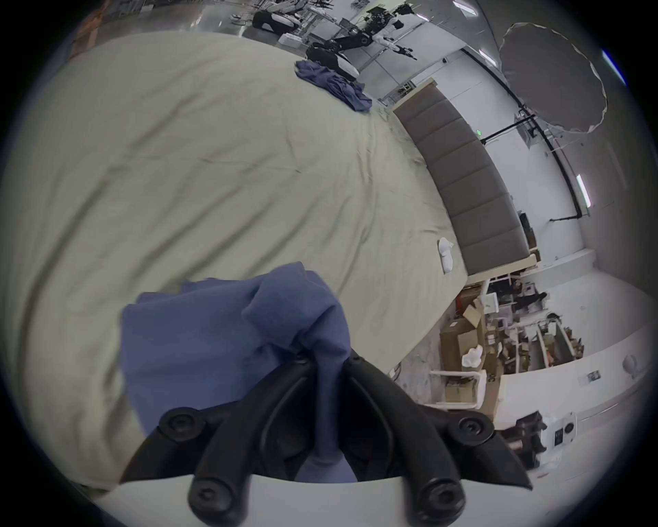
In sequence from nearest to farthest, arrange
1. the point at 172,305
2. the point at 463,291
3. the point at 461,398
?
the point at 172,305
the point at 461,398
the point at 463,291

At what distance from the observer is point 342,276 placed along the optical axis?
11.16 inches

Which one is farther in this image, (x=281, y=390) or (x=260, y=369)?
(x=260, y=369)

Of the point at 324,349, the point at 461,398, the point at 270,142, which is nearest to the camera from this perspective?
the point at 324,349

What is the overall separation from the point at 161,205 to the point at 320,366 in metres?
0.218

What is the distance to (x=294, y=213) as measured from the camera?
0.855ft

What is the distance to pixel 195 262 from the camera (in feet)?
0.539

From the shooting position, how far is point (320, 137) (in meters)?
0.363

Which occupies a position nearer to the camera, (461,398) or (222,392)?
(222,392)

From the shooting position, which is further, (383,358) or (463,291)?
(463,291)

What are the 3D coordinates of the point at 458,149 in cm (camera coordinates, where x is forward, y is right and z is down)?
(75.1, 66.9, -59.5)

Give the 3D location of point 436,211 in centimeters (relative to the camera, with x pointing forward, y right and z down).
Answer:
(72.7, 45.5, -22.4)

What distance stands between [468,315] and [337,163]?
1769mm

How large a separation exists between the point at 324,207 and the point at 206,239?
185mm

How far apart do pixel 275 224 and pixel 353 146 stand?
344mm

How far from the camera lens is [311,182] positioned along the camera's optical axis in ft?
0.986

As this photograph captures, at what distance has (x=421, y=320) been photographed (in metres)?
0.401

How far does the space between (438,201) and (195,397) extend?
101.7cm

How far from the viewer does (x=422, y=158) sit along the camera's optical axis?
87.8 centimetres

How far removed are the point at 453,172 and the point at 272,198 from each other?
99.0 centimetres

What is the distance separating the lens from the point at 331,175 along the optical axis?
340 millimetres

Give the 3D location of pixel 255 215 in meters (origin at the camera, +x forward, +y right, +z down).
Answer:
(0.223, -0.090, -0.060)

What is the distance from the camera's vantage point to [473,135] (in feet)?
2.190
